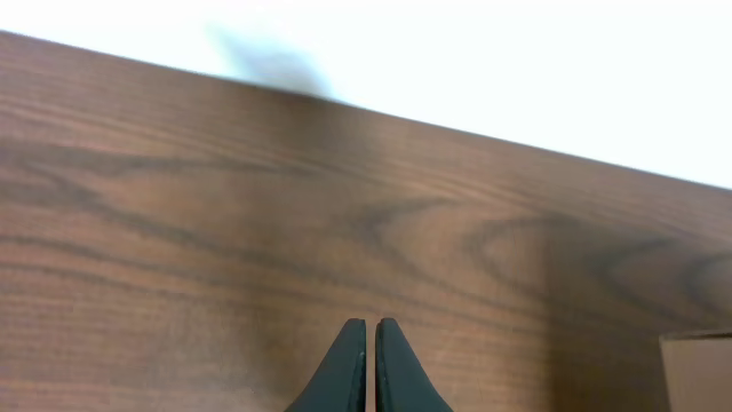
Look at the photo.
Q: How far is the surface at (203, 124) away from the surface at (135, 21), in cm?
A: 7.7
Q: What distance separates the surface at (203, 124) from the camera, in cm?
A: 26.5
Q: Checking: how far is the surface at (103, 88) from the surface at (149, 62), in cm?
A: 3.7
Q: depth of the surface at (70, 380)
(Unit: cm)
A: 19.7
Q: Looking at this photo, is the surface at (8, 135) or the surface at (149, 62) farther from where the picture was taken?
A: surface at (149, 62)
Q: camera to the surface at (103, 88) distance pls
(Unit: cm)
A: 25.6
